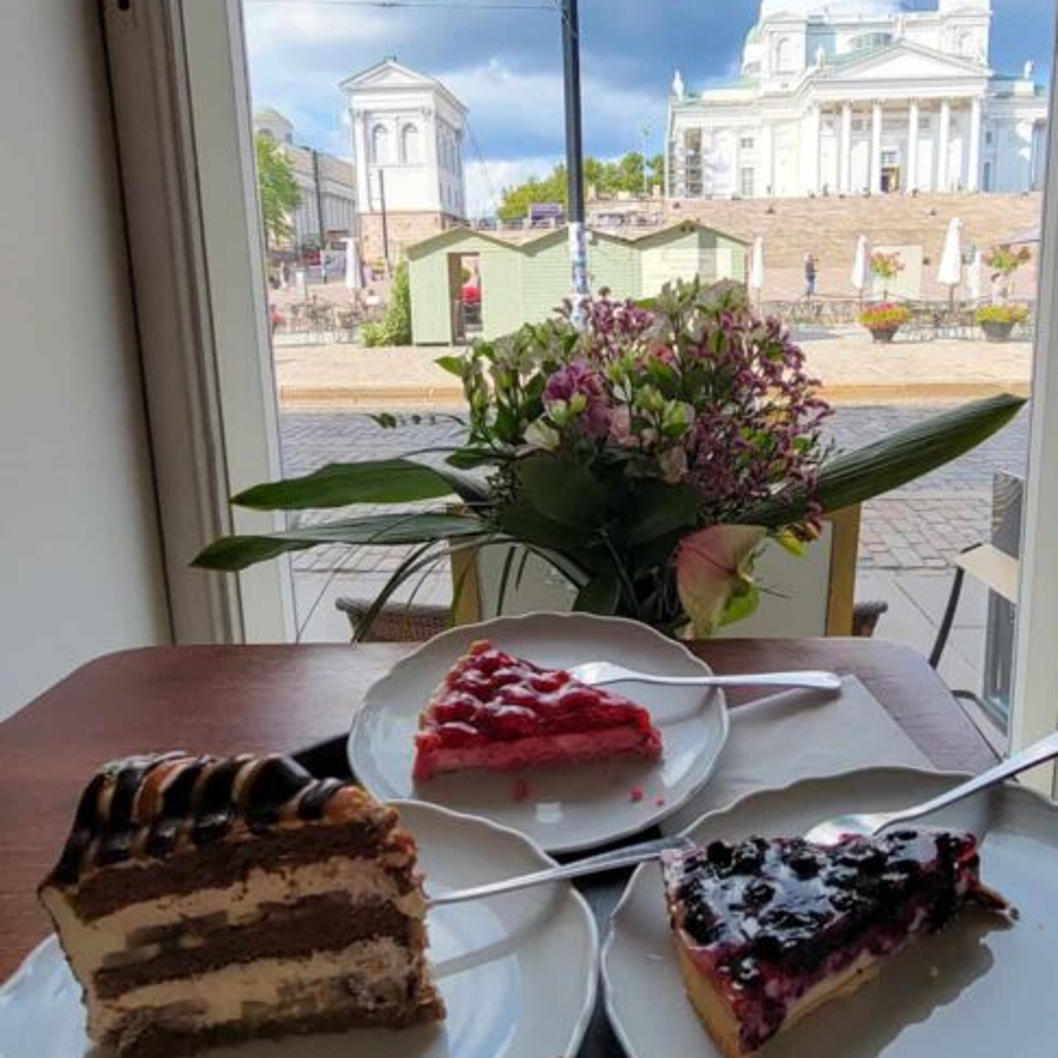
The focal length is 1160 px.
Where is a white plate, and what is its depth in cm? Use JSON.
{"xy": [937, 1000], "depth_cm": 37.5}
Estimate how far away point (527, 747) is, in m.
0.52
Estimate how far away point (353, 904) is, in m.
0.37
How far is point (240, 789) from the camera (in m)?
0.36
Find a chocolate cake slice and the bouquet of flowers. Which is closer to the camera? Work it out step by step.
Chocolate cake slice: pixel (238, 908), depth ≈ 36.3 cm
Bouquet of flowers: pixel (619, 458), depth ≈ 61.8 cm
Comparison: 36.3 < 61.8
Answer: chocolate cake slice
